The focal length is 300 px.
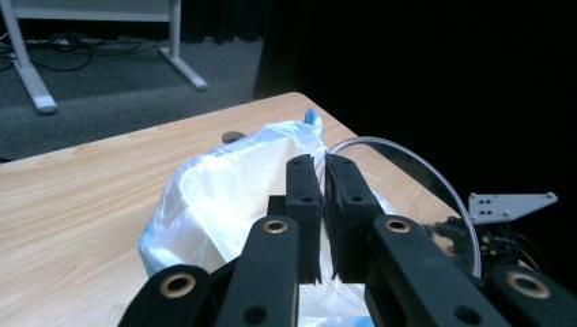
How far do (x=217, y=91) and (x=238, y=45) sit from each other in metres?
0.833

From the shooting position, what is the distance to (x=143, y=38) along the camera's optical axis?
2.043 metres

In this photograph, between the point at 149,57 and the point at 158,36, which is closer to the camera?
the point at 149,57

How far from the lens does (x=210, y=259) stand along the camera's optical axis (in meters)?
0.201

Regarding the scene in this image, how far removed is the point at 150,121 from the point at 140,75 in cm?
44.5

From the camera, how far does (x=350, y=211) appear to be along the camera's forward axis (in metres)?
0.079

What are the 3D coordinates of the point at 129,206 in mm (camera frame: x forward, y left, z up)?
(363, 196, -53)

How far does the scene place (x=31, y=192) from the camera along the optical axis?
1.112 feet

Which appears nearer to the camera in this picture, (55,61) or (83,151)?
(83,151)

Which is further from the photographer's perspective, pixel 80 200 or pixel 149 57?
pixel 149 57

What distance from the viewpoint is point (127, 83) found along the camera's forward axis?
1618 mm

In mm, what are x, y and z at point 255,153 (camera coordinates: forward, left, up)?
(289, 33, 10)

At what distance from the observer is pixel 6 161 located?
108.0cm

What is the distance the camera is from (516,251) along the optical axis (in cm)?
33.8

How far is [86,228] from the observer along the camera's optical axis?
32.9cm

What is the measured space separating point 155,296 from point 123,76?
6.272 ft

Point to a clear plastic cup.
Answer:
(445,191)

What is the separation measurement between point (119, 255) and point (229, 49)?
89.80 inches
